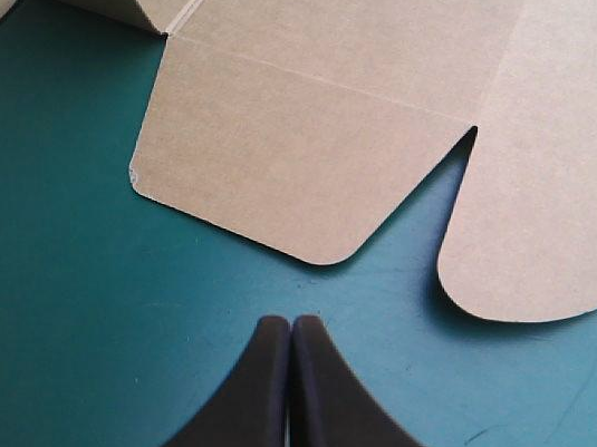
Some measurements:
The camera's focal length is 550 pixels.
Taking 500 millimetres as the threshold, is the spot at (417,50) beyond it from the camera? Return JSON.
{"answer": false}

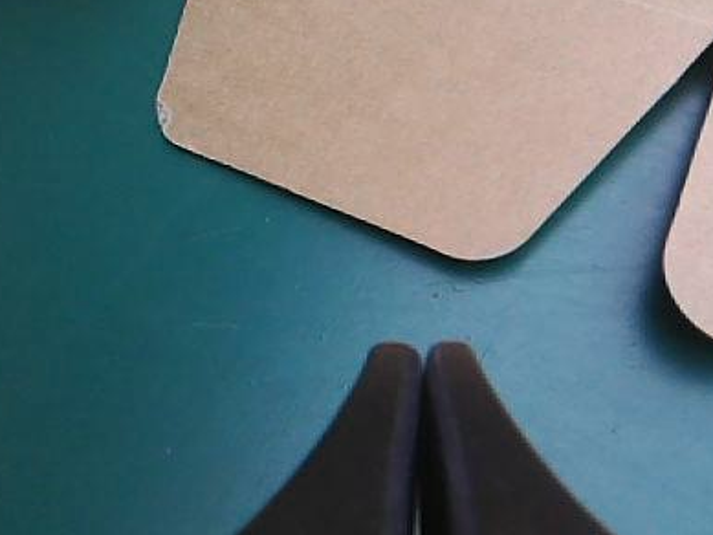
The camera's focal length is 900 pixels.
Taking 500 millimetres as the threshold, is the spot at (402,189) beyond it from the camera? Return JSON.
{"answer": false}

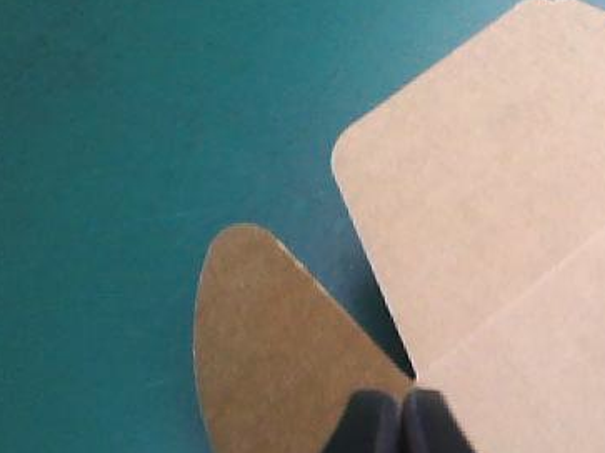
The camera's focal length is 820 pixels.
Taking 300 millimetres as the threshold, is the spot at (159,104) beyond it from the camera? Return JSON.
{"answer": true}

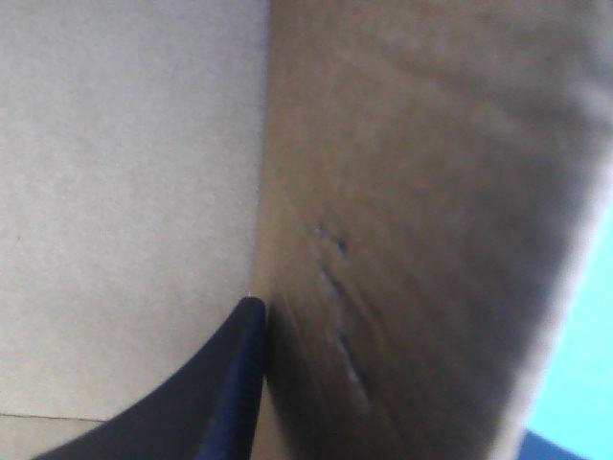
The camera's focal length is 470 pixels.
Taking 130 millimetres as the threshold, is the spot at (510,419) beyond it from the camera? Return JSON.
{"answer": false}

